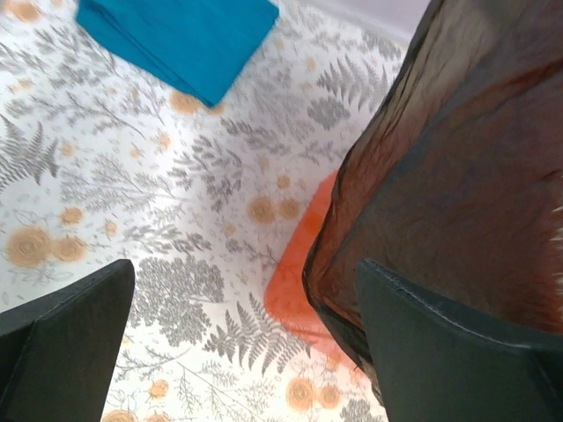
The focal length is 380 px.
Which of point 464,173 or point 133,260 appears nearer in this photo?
point 464,173

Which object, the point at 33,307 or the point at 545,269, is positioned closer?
the point at 33,307

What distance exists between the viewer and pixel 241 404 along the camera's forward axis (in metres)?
0.440

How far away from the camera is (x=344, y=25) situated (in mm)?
652

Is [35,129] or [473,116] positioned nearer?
[473,116]

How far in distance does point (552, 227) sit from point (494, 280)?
2.7cm

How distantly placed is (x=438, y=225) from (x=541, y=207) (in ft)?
0.146

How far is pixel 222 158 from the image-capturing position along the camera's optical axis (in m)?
0.506

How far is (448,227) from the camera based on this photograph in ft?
0.575

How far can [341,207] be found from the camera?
11.15 inches

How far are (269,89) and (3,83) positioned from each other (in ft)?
1.121

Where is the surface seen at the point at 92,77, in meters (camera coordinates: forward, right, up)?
(0.464, -0.241, 0.171)

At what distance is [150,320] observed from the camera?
1.387 ft

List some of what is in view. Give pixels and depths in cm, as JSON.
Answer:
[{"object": "bag-covered wall", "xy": [476, 158], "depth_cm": 17.8}, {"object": "teal cloth", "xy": [185, 34], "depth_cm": 50.8}]

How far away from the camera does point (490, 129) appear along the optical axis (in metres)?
0.180

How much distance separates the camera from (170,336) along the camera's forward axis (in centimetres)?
42.7

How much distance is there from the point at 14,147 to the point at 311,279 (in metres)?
0.374

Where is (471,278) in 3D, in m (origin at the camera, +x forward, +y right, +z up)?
(0.157, 0.076, -0.027)
